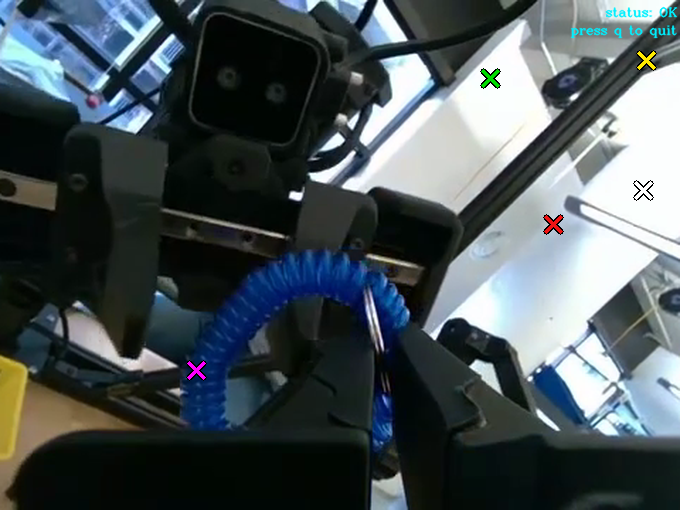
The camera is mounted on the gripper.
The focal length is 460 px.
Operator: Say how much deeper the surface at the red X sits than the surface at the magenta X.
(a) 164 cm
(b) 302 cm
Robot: (b)
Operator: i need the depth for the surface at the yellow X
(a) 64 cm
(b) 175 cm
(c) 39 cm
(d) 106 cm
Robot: (a)
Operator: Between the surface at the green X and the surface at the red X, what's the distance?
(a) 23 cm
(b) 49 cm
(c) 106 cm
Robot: (c)
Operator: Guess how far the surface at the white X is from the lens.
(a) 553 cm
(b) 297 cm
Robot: (b)
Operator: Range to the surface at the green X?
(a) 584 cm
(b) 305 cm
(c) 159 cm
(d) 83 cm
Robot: (b)
